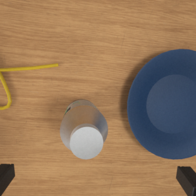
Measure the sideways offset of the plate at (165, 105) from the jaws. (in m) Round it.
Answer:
Right by 0.12 meters.
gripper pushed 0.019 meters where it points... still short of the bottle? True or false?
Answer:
True.
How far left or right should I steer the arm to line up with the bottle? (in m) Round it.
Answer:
Left by 0.01 meters.
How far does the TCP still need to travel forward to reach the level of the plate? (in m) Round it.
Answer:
About 0.19 meters.
